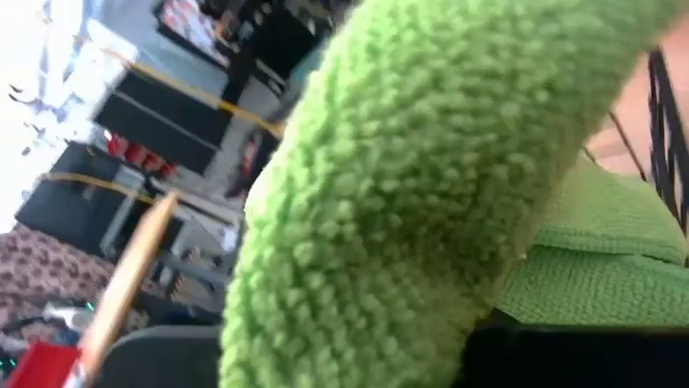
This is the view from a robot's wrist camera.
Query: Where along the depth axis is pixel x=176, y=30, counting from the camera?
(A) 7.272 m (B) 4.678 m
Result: B
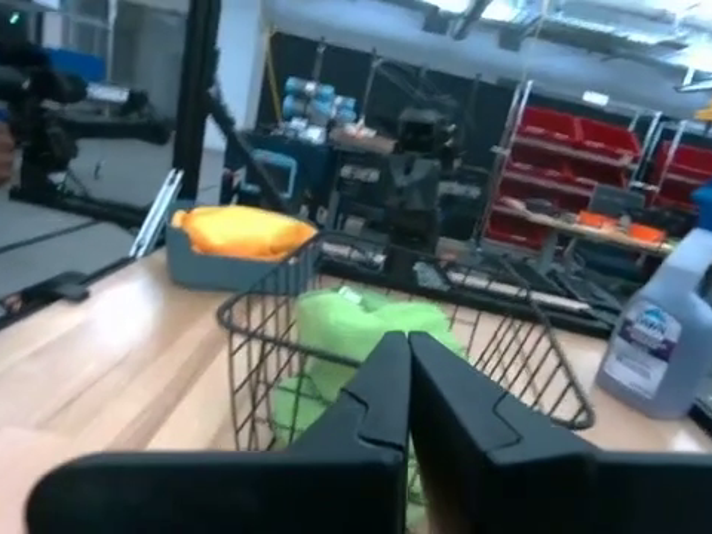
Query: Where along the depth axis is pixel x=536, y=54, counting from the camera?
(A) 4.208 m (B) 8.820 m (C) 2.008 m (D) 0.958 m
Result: A
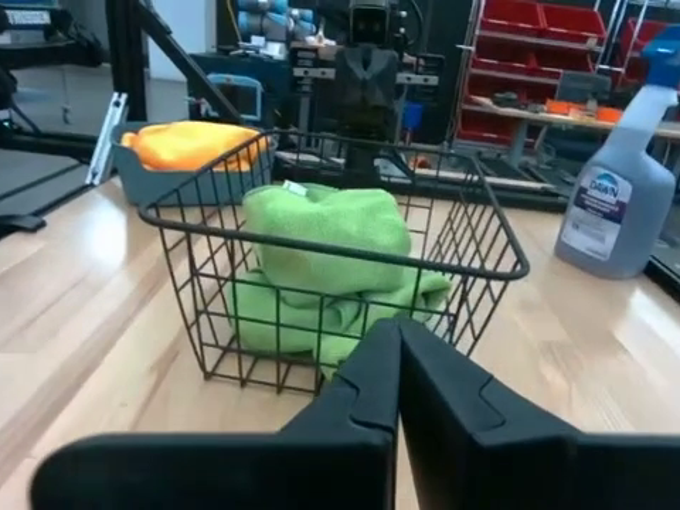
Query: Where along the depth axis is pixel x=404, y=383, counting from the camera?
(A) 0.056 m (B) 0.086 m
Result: B
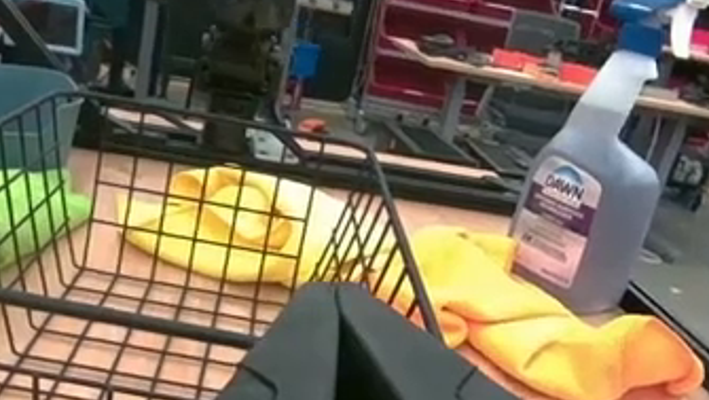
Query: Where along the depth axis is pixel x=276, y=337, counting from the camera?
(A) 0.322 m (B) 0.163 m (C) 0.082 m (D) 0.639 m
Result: C
